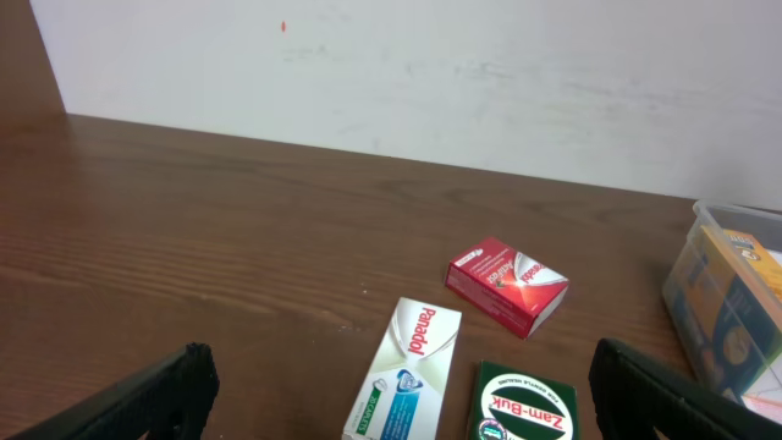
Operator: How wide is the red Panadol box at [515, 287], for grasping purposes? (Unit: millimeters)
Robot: Probably around 89 millimeters.
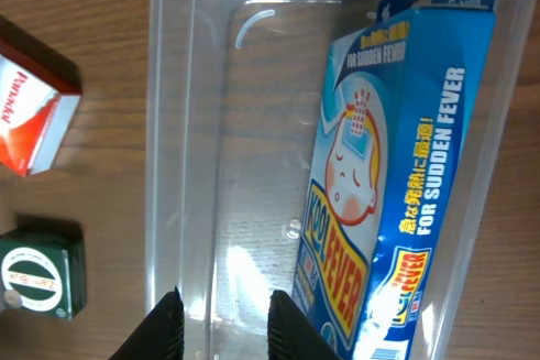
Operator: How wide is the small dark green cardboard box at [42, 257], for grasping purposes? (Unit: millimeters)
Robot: Probably around 65 millimeters.
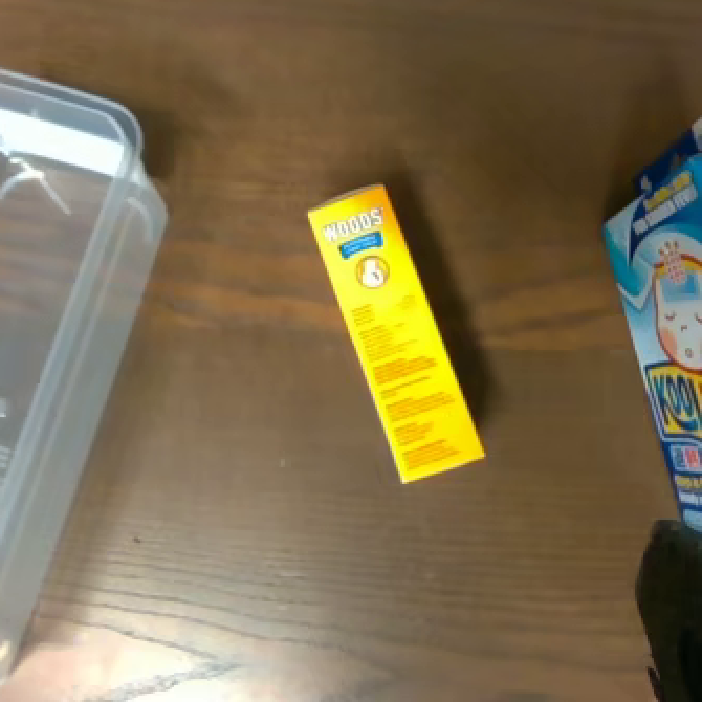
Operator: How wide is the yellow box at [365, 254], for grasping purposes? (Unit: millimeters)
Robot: Probably around 38 millimeters.
